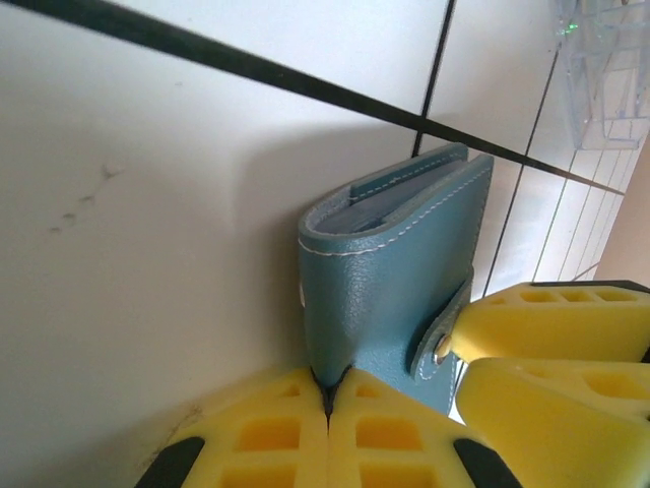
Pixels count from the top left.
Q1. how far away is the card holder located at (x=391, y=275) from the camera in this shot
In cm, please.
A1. Roughly 8.3 cm.

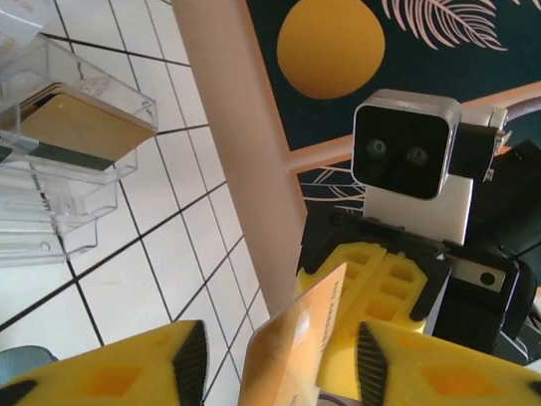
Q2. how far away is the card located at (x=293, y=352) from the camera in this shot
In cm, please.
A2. Roughly 9.8 cm.

